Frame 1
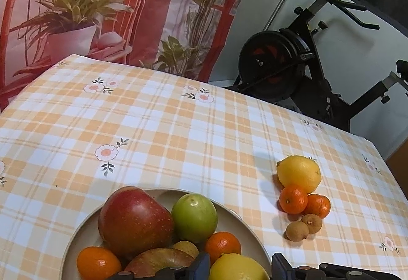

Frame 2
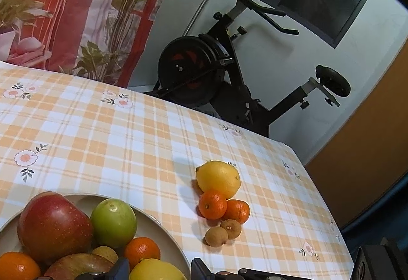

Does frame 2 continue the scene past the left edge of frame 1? No
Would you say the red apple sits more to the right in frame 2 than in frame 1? No
